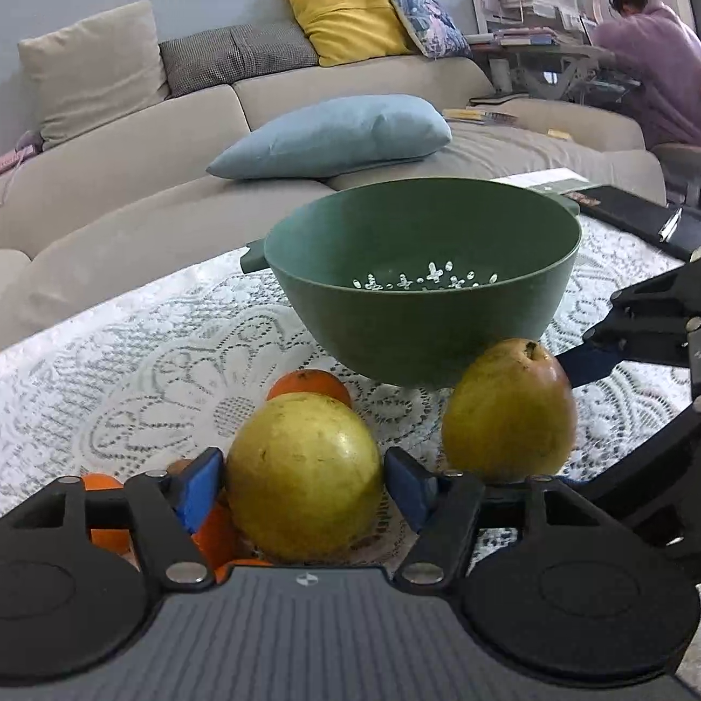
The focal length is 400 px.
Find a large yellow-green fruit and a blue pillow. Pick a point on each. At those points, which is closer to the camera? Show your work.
Large yellow-green fruit: at (304, 475), depth ≈ 12.6 cm
Blue pillow: at (336, 135), depth ≈ 62.5 cm
Comparison: 12.6 < 62.5
Closer: large yellow-green fruit
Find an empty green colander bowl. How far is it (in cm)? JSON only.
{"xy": [422, 237], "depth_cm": 31.5}
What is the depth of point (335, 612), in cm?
5.0
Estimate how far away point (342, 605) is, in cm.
5.1
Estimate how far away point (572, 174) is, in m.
0.538
